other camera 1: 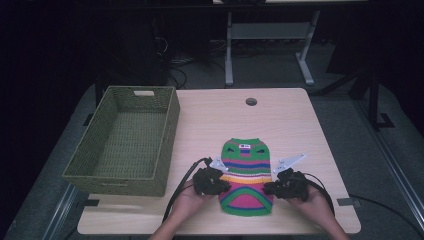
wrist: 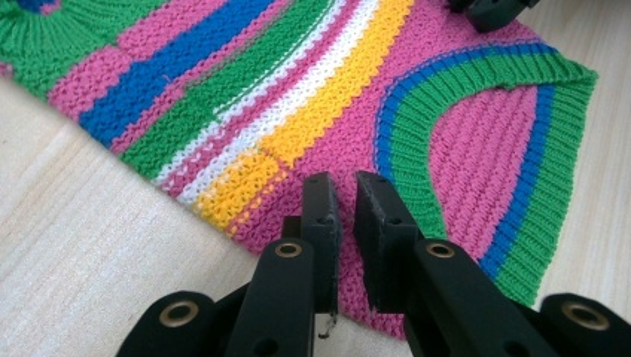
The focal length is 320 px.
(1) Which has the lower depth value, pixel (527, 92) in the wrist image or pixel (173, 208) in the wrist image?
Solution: pixel (173, 208) in the wrist image
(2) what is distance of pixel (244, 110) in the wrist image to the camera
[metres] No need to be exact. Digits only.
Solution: 0.12
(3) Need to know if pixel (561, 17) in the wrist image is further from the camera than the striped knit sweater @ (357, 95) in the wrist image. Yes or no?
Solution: yes
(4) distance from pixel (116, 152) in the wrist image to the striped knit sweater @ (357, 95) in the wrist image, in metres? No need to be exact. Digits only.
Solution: 0.09
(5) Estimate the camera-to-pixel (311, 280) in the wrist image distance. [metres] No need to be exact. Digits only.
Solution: 0.06
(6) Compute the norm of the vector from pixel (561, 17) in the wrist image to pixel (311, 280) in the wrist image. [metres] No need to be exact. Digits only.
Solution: 0.21
